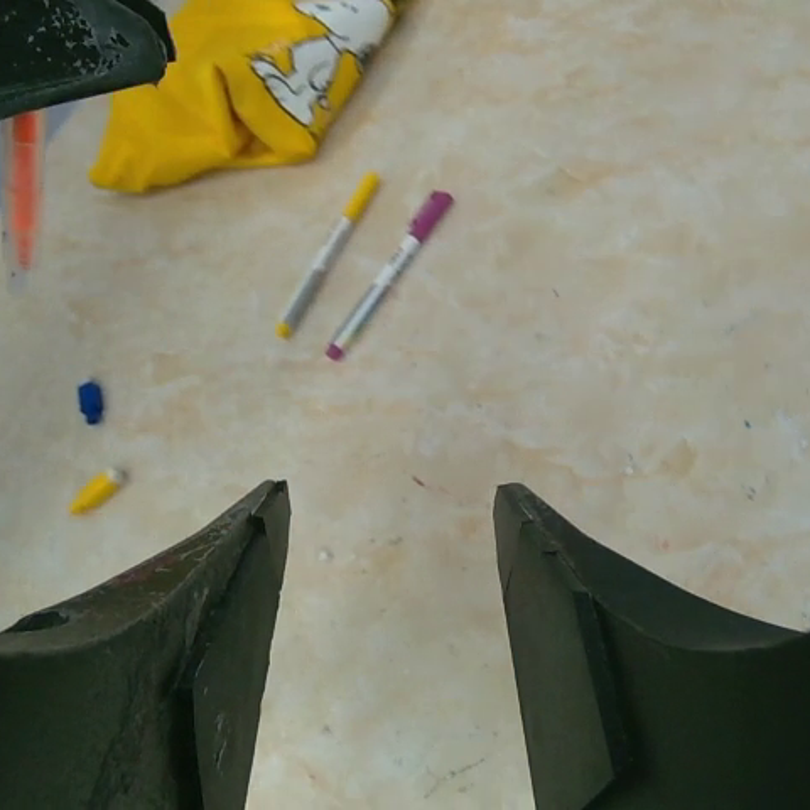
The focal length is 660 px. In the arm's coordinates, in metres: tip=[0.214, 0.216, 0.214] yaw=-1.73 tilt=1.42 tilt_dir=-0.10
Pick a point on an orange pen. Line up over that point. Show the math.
Orange pen: pixel (26, 130)
Going straight down, the gripper lands at: (538, 657)
Gap right in the image ≈ -0.073 m
Gap up in the image ≈ 0.080 m
Image right, in the arm's axes = (cos(yaw), sin(yaw)) = (cos(-1.73), sin(-1.73)) = (-0.159, -0.987)
Image up, in the arm's axes = (-sin(yaw), cos(yaw)) = (0.987, -0.159)
Move = gap right × image right + gap up × image up = -0.073 × (-0.159, -0.987) + 0.080 × (0.987, -0.159) = (0.091, 0.059) m
Target = tip + move = (0.214, 0.216) + (0.091, 0.059) = (0.305, 0.275) m
Length of the move = √(0.091² + 0.059²) = 0.108 m
Lined up already (within 0.02 m)? 0.108 ≥ 0.02, so no
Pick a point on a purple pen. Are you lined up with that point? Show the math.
Purple pen: pixel (437, 203)
Going straight down, the gripper lands at: (538, 657)
Gap right in the image ≈ -0.036 m
Gap up in the image ≈ 0.292 m
Image right, in the arm's axes = (cos(yaw), sin(yaw)) = (cos(-1.73), sin(-1.73)) = (-0.159, -0.987)
Image up, in the arm's axes = (-sin(yaw), cos(yaw)) = (0.987, -0.159)
Move = gap right × image right + gap up × image up = -0.036 × (-0.159, -0.987) + 0.292 × (0.987, -0.159) = (0.294, -0.011) m
Target = tip + move = (0.214, 0.216) + (0.294, -0.011) = (0.508, 0.205) m
Length of the move = √(0.294² + (-0.011)²) = 0.294 m
Lined up (within 0.02 m)? 0.294 ≥ 0.02, so no
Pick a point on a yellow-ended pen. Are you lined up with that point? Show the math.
Yellow-ended pen: pixel (306, 291)
Going straight down, the gripper lands at: (538, 657)
Gap right in the image ≈ -0.132 m
Gap up in the image ≈ 0.244 m
Image right, in the arm's axes = (cos(yaw), sin(yaw)) = (cos(-1.73), sin(-1.73)) = (-0.159, -0.987)
Image up, in the arm's axes = (-sin(yaw), cos(yaw)) = (0.987, -0.159)
Move = gap right × image right + gap up × image up = -0.132 × (-0.159, -0.987) + 0.244 × (0.987, -0.159) = (0.262, 0.091) m
Target = tip + move = (0.214, 0.216) + (0.262, 0.091) = (0.476, 0.307) m
Length of the move = √(0.262² + 0.091²) = 0.277 m
Lined up (within 0.02 m)? 0.277 ≥ 0.02, so no
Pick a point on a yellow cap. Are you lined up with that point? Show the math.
Yellow cap: pixel (370, 181)
Going straight down, the gripper lands at: (538, 657)
Gap right in the image ≈ -0.085 m
Gap up in the image ≈ 0.331 m
Image right, in the arm's axes = (cos(yaw), sin(yaw)) = (cos(-1.73), sin(-1.73)) = (-0.159, -0.987)
Image up, in the arm's axes = (-sin(yaw), cos(yaw)) = (0.987, -0.159)
Move = gap right × image right + gap up × image up = -0.085 × (-0.159, -0.987) + 0.331 × (0.987, -0.159) = (0.340, 0.031) m
Target = tip + move = (0.214, 0.216) + (0.340, 0.031) = (0.554, 0.247) m
Length of the move = √(0.340² + 0.031²) = 0.341 m
Lined up (within 0.02 m)? 0.341 ≥ 0.02, so no
